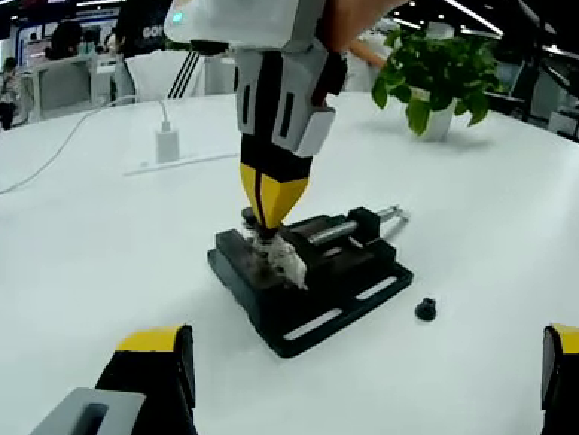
Operator: What's the depth of point [171, 97] in this frame?
Robot: 41.2 inches
Operator: How far into the scene is point [511, 166], counting from the camera?
Robot: 24.5 inches
Operator: What's the 3D distance point [311, 267] to point [206, 203]?
Robot: 8.4 inches
